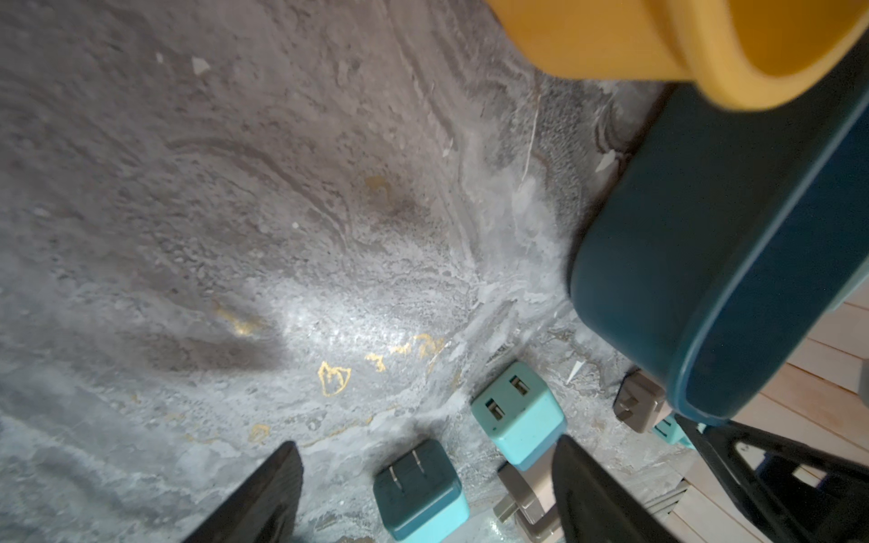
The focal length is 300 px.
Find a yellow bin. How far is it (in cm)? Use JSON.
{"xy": [674, 30], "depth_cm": 5.4}
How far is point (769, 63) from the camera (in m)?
0.072
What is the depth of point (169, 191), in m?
0.079
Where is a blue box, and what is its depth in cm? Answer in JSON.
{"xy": [517, 412], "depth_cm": 15.5}
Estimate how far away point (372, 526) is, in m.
0.177
